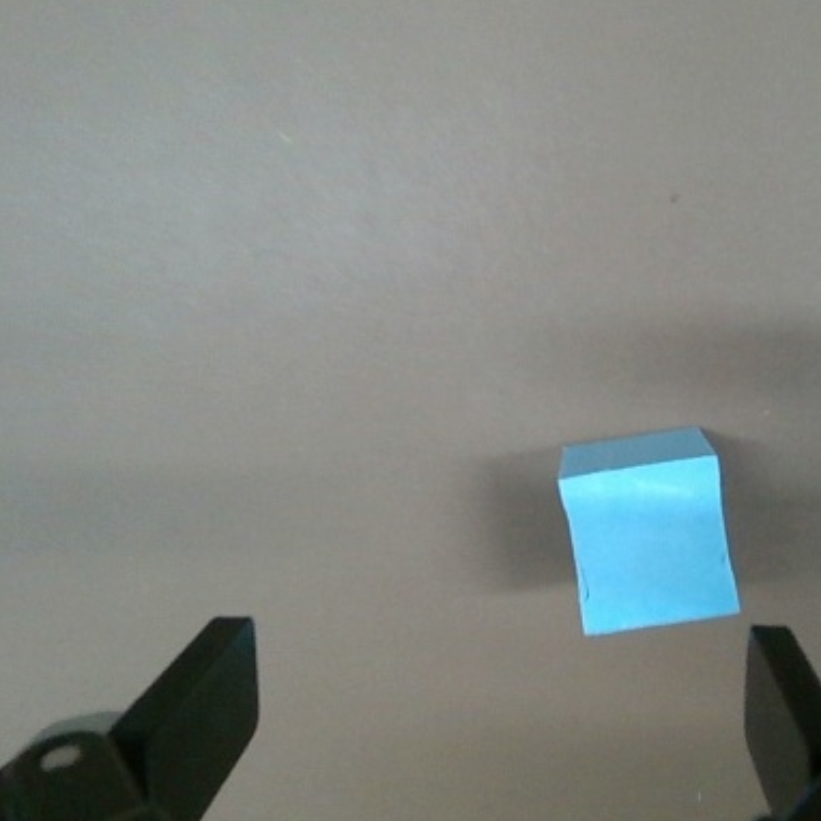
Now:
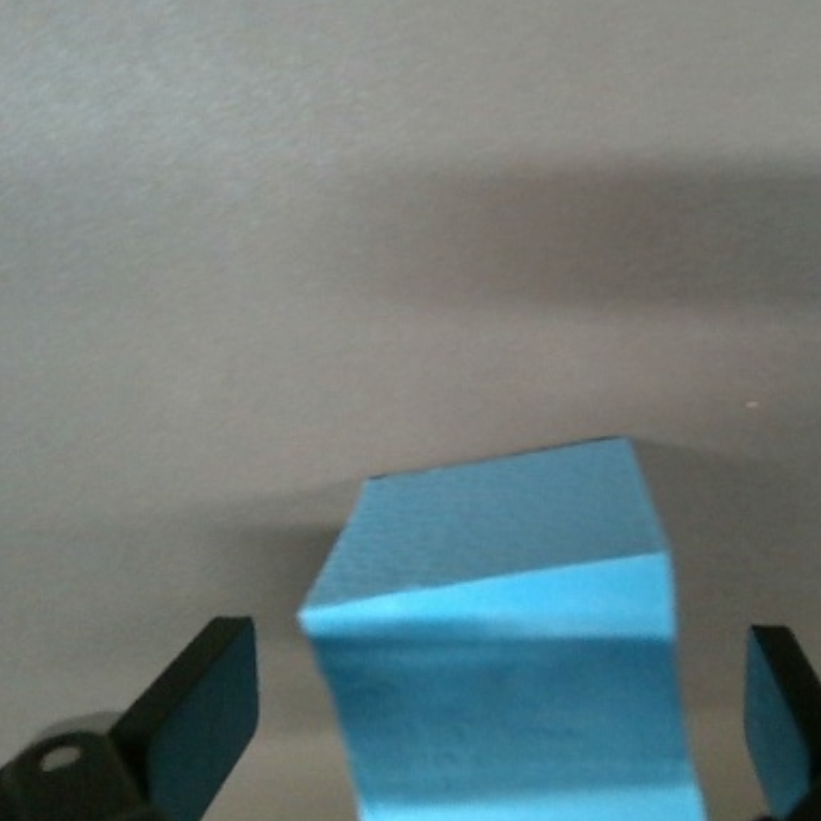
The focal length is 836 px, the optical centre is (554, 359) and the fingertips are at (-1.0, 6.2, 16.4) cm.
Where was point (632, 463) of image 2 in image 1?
[701, 435]
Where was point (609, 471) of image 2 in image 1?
[688, 439]
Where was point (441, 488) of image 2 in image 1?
[604, 447]
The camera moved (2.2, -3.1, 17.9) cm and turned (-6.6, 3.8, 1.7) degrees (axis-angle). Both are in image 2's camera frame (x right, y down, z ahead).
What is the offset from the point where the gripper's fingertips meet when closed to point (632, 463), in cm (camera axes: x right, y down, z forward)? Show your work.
In image 1: (701, 435)
Lens distortion: small
Corrected for the turn = (701, 435) rotated by (6.6, -3.8, -1.7) degrees = (645, 335)
Shift in y = 335 - 463 = -128 px
Pixels from centre = 335 - 359 = -24 px
Depth = (focal length · move down - pixels from centre · move ahead) / shift = (836 · (-3.1) - (-24) · 17.9) / (-128) = (-2591.6 - (-429.6)) / (-128) = -2162 / (-128) = 16.9 cm
Right of the camera = (x - centre x) · depth / focal length = (632 - 554) · 16.9 / 836 = 1.6 cm
Down from the camera = (y - centre y) · depth / focal length = (463 - 359) · 16.9 / 836 = 2.1 cm
Offset = (right, down, depth) - fingertips = (1.6, 2.1, 16.9) - (-1.0, 6.2, 16.4) = (2.6, -4.1, 0.5) cm
Would closing now pinch that exact spot? no
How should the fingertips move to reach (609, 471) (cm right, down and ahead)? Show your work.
In image 1: (688, 439)
Lens distortion: small
Corrected for the turn = (688, 439) rotated by (6.6, -3.8, -1.7) degrees = (632, 339)
Shift in y = 339 - 471 = -132 px
Pixels from centre = 339 - 359 = -20 px
Depth = (focal length · move down - pixels from centre · move ahead) / shift = (836 · (-3.1) - (-20) · 17.9) / (-132) = (-2591.6 - (-358)) / (-132) = -2233.6 / (-132) = 16.9 cm
Right of the camera = (x - centre x) · depth / focal length = (609 - 554) · 16.9 / 836 = 1.1 cm
Down from the camera = (y - centre y) · depth / focal length = (471 - 359) · 16.9 / 836 = 2.3 cm
Offset = (right, down, depth) - fingertips = (1.1, 2.3, 16.9) - (-1.0, 6.2, 16.4) = (2.1, -3.9, 0.5) cm
Would closing now pinch that exact spot? no
